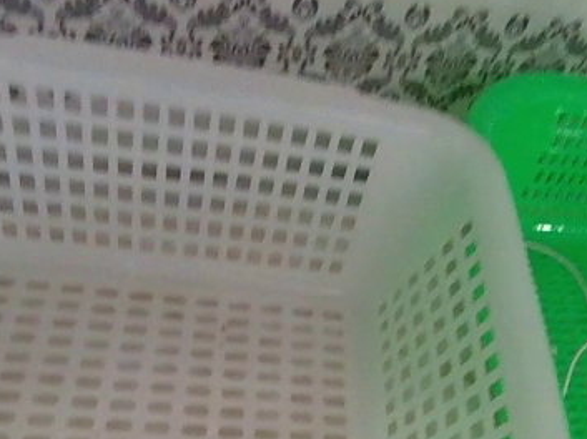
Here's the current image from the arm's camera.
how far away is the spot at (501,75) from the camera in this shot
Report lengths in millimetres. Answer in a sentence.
The distance between the lens and the spot at (501,75) is 389 millimetres.

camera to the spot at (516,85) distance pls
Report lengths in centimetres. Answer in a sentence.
Looking through the camera, the spot at (516,85) is about 32.9 centimetres away.

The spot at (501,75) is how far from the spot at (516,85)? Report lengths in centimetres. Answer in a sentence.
The vector from the spot at (516,85) to the spot at (501,75) has a length of 6.4 centimetres.

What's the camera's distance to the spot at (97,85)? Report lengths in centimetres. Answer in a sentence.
The camera is separated from the spot at (97,85) by 27.6 centimetres.

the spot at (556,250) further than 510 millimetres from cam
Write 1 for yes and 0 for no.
0

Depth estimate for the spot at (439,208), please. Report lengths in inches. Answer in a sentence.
The distance from the camera to the spot at (439,208) is 11.2 inches.

